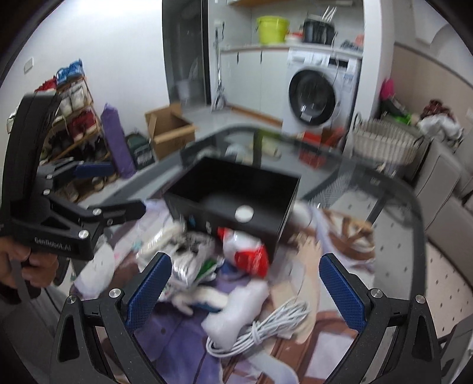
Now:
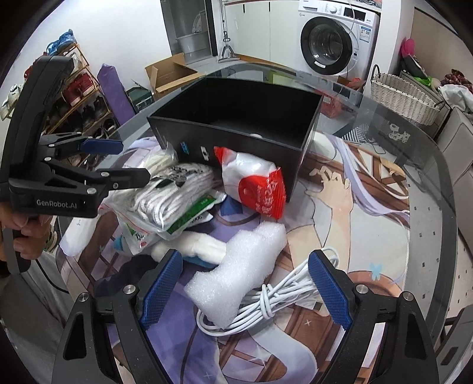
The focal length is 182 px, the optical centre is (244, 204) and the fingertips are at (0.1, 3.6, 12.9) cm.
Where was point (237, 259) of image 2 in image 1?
[235, 304]
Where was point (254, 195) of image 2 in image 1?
[246, 262]
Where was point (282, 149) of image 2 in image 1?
[266, 230]
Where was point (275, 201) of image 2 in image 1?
[261, 266]
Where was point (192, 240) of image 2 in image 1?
[203, 291]
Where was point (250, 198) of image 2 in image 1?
[243, 264]
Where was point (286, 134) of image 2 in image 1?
[271, 209]
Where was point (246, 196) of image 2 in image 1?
[240, 263]
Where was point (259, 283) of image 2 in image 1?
[250, 320]
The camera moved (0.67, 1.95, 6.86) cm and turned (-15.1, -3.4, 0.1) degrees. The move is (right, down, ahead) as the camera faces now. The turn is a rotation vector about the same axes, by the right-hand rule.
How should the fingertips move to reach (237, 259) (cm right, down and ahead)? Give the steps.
Same point in image 1: (235, 304)
Lens distortion: too large to triangulate
Depth ≈ 12.0 cm
Right of the camera = (x − centre x) × depth / focal length = (237 − 244) × 12.0 / 182 = -0.5 cm
Down from the camera = (y − centre y) × depth / focal length = (259 − 204) × 12.0 / 182 = 3.6 cm
Offset = (right, down, depth) − fingertips = (-0.5, 3.6, 12.0) − (0.1, 3.6, 12.9) = (-0.6, 0.0, -0.9) cm
Between the fingers? yes
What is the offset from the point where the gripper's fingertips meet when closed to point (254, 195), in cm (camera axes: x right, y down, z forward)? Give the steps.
Same point in image 1: (246, 262)
Lens distortion: too large to triangulate
Depth ≈ 15.2 cm
Right of the camera = (x − centre x) × depth / focal length = (254 − 244) × 15.2 / 182 = 0.8 cm
Down from the camera = (y − centre y) × depth / focal length = (195 − 204) × 15.2 / 182 = -0.8 cm
Offset = (right, down, depth) − fingertips = (0.8, -0.8, 15.2) − (0.1, 3.6, 12.9) = (0.7, -4.4, 2.3) cm
Between the fingers? no
